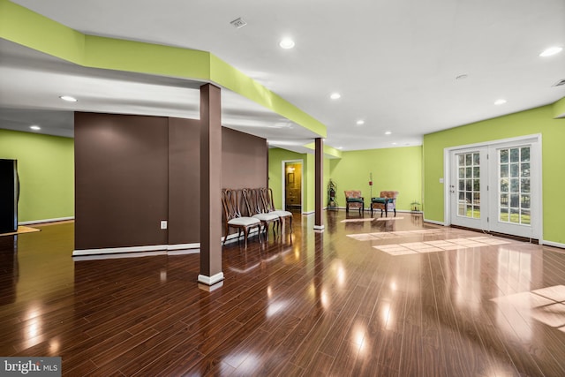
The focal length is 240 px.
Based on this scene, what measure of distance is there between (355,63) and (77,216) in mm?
4927

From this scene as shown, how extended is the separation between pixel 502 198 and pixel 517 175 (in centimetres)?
60

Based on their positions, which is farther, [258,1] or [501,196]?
[501,196]

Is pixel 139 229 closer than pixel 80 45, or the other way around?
pixel 80 45

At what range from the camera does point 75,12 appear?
2.12 meters

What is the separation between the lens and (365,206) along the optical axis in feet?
34.5

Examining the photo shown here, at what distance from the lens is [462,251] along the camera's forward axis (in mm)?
4246

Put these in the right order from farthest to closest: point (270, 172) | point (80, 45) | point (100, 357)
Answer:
point (270, 172), point (80, 45), point (100, 357)

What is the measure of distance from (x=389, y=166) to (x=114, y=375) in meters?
10.4

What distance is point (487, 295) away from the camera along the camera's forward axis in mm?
2584

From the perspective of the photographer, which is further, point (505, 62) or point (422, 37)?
point (505, 62)

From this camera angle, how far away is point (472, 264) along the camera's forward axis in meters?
3.55

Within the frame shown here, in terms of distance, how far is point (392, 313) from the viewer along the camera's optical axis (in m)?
2.21

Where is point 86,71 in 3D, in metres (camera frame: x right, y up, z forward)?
(-2.09, 1.25, 2.55)

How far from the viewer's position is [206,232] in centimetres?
292

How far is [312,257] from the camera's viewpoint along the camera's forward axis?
12.9 ft

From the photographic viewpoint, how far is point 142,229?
14.0ft

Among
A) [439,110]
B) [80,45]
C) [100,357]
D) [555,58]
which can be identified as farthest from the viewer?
[439,110]

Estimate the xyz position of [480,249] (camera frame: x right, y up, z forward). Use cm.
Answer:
(360, -111, 435)

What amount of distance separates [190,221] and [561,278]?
5.47 m

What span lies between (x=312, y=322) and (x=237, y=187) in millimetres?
3812

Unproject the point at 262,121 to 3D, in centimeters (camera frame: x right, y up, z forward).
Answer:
(-38, 127, 455)

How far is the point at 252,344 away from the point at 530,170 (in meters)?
6.33
